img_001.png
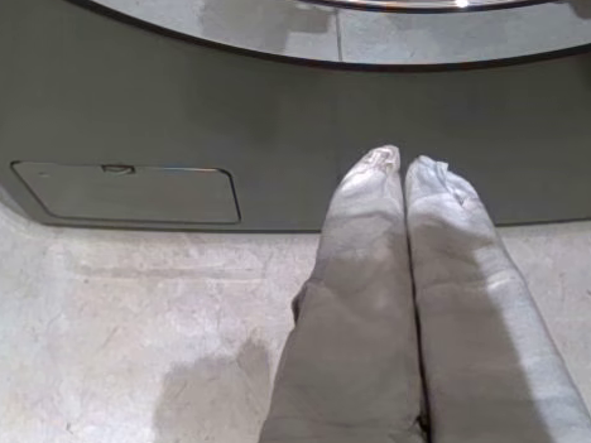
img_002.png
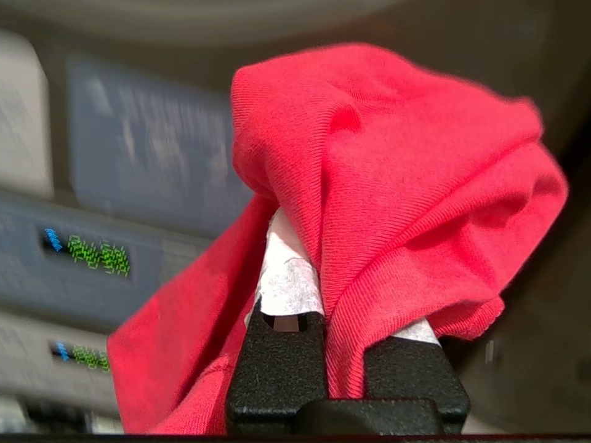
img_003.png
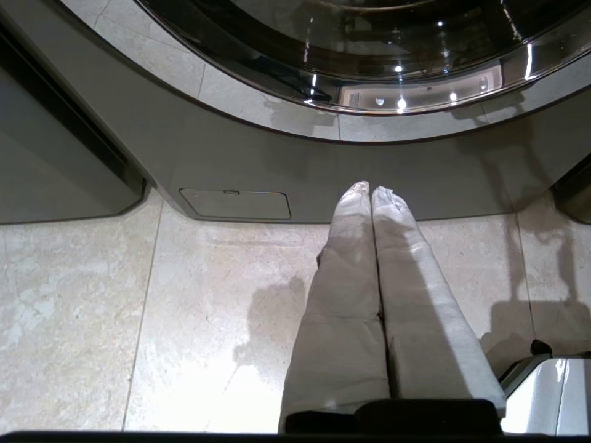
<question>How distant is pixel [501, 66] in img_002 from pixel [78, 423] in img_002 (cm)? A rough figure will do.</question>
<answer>54 cm</answer>
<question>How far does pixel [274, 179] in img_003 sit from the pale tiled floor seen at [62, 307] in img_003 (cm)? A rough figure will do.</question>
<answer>44 cm</answer>
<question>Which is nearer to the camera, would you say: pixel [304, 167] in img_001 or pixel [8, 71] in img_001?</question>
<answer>pixel [8, 71] in img_001</answer>
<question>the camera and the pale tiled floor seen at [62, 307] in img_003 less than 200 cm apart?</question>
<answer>yes</answer>
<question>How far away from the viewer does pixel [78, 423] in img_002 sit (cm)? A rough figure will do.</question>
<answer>45 cm</answer>
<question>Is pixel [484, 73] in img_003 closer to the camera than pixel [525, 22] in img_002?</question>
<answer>no</answer>
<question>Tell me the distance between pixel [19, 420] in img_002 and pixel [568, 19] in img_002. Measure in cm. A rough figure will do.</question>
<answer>62 cm</answer>
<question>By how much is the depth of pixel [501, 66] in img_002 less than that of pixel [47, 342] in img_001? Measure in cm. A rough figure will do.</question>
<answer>48 cm</answer>
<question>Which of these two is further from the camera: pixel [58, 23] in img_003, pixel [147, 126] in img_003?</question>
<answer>pixel [147, 126] in img_003</answer>
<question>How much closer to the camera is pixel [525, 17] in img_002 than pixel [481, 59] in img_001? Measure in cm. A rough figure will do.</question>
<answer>26 cm</answer>
